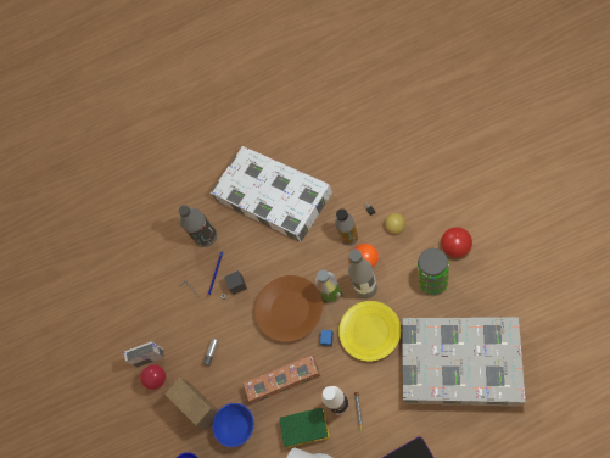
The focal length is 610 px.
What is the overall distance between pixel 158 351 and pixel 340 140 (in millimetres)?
805

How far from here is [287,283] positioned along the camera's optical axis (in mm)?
1678

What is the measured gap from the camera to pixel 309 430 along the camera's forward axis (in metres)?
1.48

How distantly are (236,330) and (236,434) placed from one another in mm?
274

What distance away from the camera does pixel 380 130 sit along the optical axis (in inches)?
72.55

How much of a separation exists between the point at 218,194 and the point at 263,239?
19.0 centimetres

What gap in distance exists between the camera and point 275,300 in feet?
5.49

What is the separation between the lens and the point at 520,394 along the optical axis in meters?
1.39

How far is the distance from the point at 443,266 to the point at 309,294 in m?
0.38

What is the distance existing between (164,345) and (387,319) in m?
0.62

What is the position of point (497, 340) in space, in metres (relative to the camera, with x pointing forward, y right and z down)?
(1.456, 0.461, 0.267)

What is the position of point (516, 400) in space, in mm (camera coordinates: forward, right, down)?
(1390, 487, 393)

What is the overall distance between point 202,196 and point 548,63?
110.1 centimetres

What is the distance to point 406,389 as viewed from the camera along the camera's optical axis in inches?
57.09

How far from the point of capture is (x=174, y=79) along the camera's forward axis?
2.09 meters

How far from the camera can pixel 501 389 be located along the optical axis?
4.616ft

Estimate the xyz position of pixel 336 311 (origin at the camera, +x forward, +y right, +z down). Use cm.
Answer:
(162.9, 8.4, 22.0)

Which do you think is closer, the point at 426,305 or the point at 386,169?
the point at 426,305

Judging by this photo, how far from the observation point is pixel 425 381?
57.02 inches
